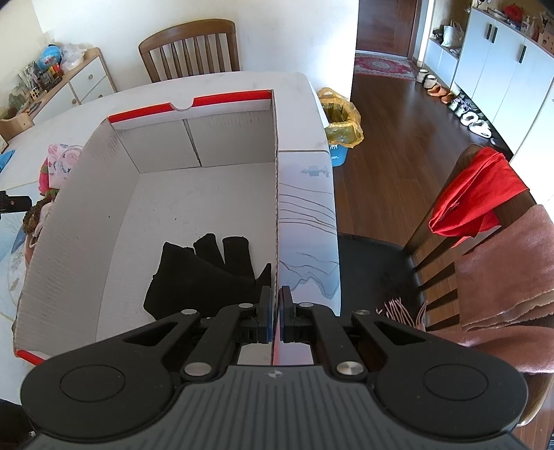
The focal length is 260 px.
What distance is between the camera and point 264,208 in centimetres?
28.3

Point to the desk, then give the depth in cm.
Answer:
(307,193), 28.9 cm

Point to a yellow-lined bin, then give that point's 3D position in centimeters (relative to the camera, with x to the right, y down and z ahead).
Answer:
(341, 125), at (30.3, -47.1, 105.9)

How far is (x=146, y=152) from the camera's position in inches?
11.53

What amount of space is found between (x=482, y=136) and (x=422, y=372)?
7.369 feet

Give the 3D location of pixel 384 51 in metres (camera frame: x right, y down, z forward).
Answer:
(1.212, -1.963, 2.140)

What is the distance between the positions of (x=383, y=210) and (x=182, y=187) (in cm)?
103.8

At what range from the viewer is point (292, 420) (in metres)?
0.04

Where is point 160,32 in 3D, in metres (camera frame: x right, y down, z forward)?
(-0.486, -0.849, 0.781)

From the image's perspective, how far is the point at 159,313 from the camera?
0.21 m

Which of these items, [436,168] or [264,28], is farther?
[436,168]

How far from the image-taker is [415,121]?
1.51 m

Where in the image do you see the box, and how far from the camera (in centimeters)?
(194, 193), 30.1 centimeters

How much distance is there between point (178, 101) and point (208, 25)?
68.9cm

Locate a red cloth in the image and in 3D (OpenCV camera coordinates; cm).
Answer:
(474, 193), at (31.6, -5.8, 31.2)

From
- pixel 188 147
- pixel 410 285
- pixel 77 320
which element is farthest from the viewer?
pixel 410 285

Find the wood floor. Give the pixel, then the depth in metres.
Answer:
(391, 155), 1.322 metres

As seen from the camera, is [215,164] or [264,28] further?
[264,28]

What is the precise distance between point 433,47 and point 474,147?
8.310 feet

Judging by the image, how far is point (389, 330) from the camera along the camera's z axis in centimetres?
7.2

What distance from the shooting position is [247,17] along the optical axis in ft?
2.74

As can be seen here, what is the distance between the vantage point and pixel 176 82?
0.49 metres
